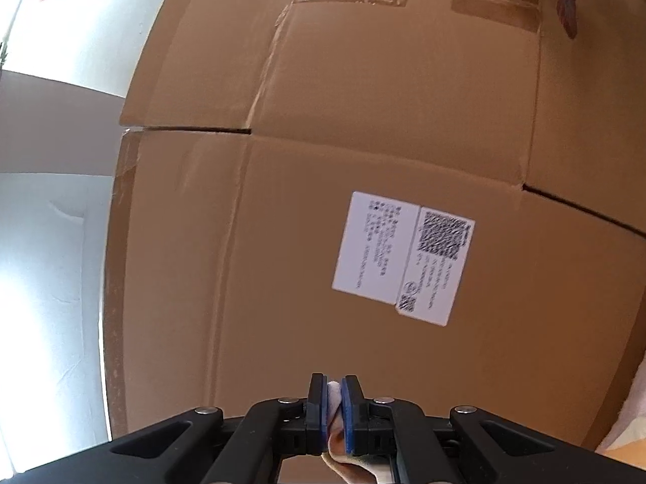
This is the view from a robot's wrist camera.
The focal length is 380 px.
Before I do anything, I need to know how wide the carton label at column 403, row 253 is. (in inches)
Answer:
3 in.
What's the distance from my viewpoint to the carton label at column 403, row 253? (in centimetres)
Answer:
26 cm.
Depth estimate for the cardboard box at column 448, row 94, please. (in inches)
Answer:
9 in.
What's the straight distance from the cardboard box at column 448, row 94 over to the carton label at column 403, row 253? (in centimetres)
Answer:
12 cm.
